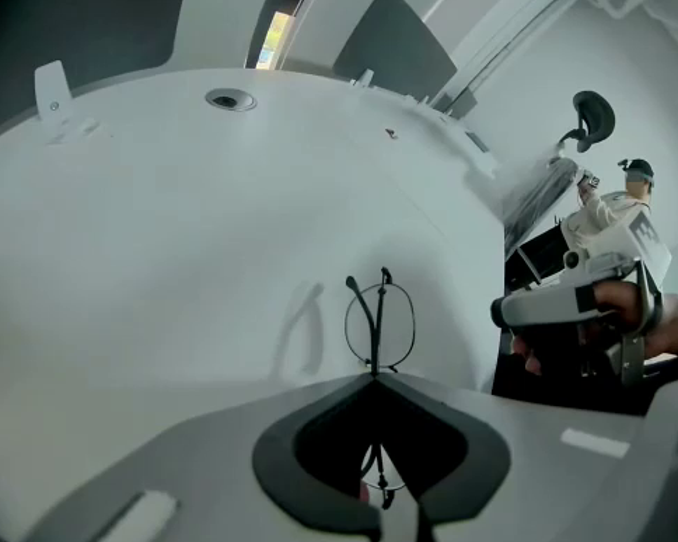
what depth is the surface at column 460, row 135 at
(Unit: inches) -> 39.2
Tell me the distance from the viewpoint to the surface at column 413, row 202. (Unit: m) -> 0.294
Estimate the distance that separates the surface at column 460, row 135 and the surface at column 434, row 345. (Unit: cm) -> 134.9
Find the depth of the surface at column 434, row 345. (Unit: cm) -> 18.1
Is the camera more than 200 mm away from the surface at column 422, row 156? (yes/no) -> yes
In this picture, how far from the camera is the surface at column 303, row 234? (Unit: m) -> 0.179
